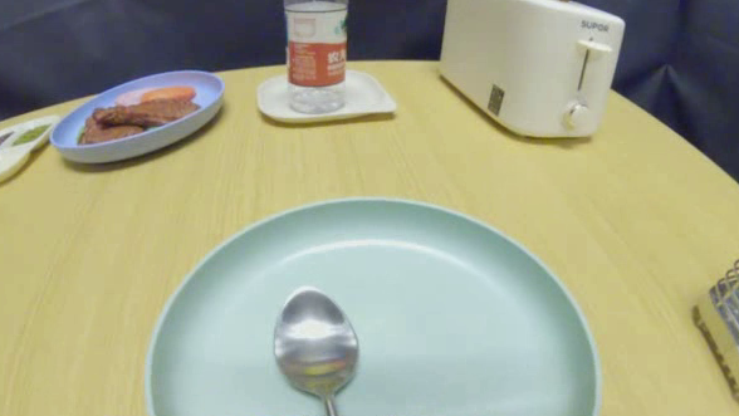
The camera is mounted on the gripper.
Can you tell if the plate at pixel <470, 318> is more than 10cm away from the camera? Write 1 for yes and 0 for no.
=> 1
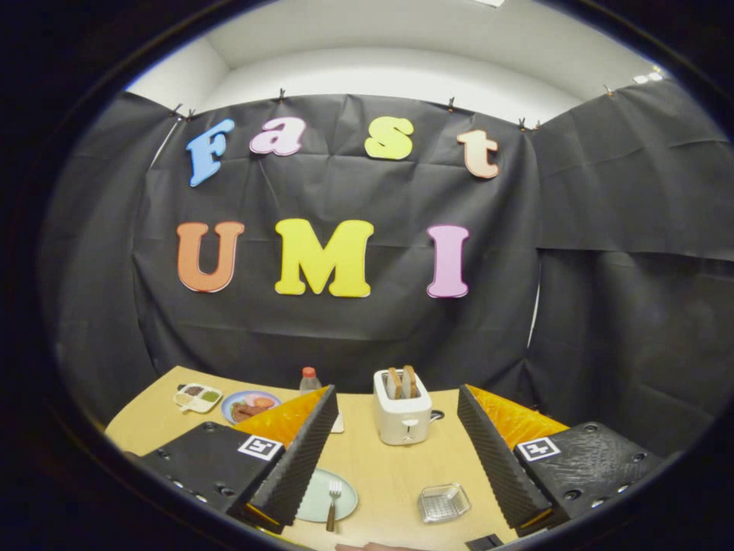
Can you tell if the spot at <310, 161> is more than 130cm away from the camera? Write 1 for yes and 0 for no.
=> 0
